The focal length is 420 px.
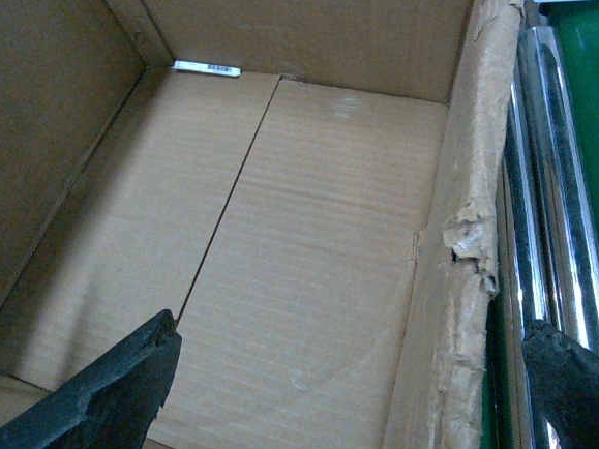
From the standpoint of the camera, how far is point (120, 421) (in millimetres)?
76

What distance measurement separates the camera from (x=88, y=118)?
1.215ft

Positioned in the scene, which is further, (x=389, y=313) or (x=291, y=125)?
(x=291, y=125)

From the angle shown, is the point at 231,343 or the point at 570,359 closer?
the point at 570,359

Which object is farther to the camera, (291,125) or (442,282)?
(291,125)

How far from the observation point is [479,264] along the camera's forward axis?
0.079 metres

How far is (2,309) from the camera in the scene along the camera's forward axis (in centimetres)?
32.0

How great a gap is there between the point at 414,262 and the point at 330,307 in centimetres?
6.6

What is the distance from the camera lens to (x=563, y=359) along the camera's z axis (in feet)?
0.275

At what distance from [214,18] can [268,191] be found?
0.152 metres

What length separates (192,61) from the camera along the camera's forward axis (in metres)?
0.402

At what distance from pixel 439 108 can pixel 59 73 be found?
0.309 meters

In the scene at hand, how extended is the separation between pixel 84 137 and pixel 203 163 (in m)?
0.112

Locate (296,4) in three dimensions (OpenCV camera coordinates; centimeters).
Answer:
(-0.2, -16.2, 30.7)

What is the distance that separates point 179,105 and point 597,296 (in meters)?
0.371

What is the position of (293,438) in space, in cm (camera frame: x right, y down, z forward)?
(-0.4, 13.0, 24.8)

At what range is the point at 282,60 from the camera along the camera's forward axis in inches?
14.34

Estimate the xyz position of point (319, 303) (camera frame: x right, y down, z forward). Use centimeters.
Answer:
(1.4, 5.5, 28.4)

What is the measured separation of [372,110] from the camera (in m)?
0.352

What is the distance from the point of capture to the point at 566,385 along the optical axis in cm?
8.3

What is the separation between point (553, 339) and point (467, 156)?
0.046 metres

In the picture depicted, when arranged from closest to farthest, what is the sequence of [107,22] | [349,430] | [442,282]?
1. [442,282]
2. [349,430]
3. [107,22]

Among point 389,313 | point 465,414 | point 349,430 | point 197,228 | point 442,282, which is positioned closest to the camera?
point 465,414
